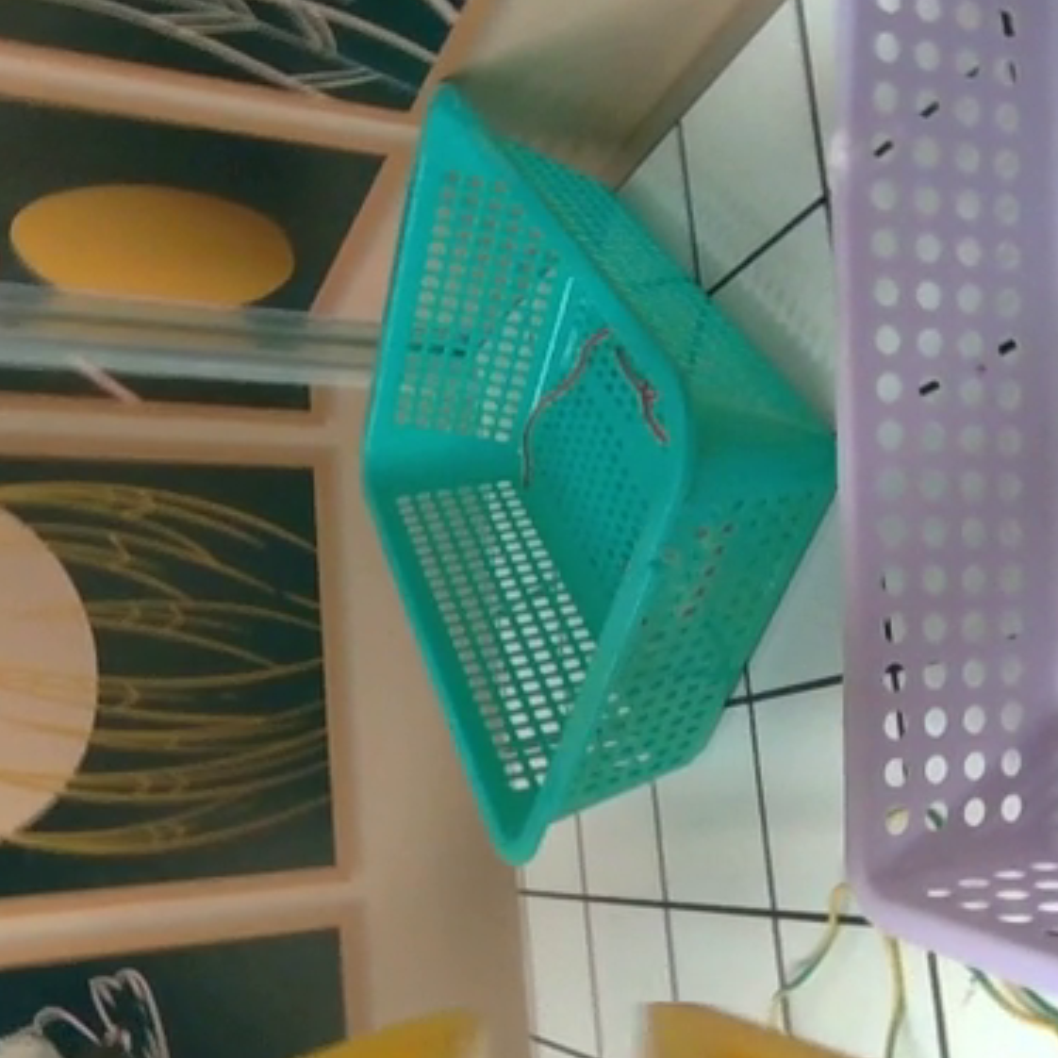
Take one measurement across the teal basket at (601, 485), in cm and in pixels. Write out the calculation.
True size ≈ 34.5 cm
Opposite edges: (456, 95), (703, 742)
Apparent size = √((703 - 456)² + (742 - 95)²) = 693 px
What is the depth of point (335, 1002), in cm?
81.2
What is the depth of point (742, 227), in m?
0.52
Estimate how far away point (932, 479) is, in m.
0.34
